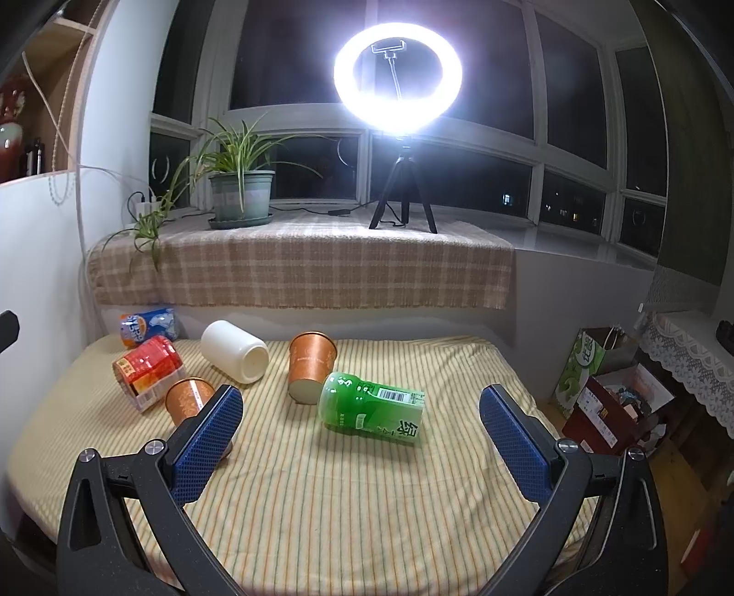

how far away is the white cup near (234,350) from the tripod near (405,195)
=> I'd say 44.3 cm.
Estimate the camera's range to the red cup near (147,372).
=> About 27.9 cm.
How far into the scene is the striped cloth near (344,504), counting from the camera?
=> About 22.0 cm.
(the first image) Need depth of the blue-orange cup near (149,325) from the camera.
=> Roughly 41.6 cm.
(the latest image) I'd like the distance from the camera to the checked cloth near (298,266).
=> About 45.7 cm from the camera.
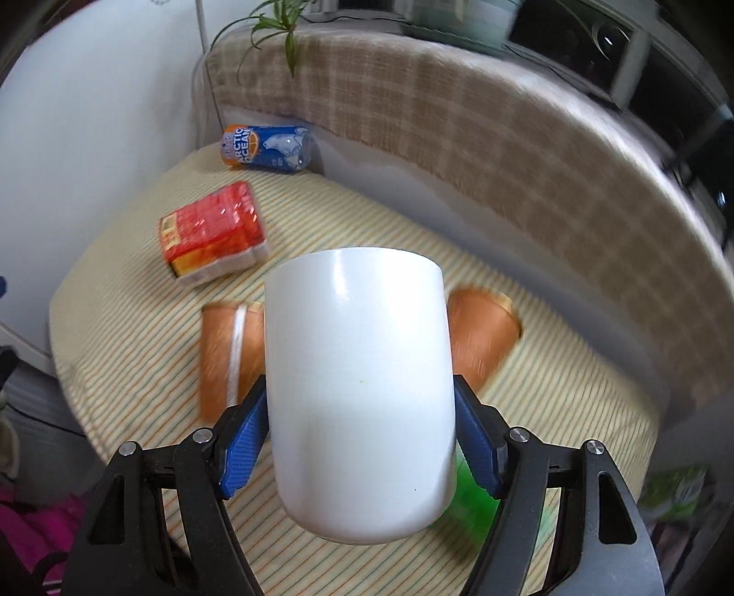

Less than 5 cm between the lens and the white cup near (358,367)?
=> no
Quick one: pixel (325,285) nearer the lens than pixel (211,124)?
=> yes
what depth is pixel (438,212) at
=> Its depth is about 29.6 cm.
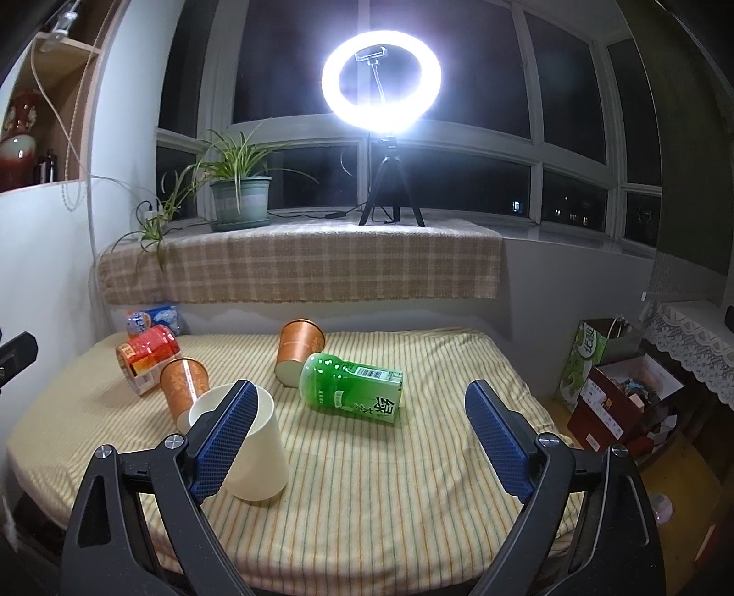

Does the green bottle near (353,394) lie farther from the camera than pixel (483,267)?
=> no
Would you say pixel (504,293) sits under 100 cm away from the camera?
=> yes
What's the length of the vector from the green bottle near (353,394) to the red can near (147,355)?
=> They're about 29.3 cm apart.
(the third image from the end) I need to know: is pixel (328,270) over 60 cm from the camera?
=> no
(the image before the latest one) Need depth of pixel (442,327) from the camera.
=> The depth is 9.6 cm.
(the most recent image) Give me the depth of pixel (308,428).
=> The depth is 29.5 cm.
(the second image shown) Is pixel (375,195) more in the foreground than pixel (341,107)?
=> no
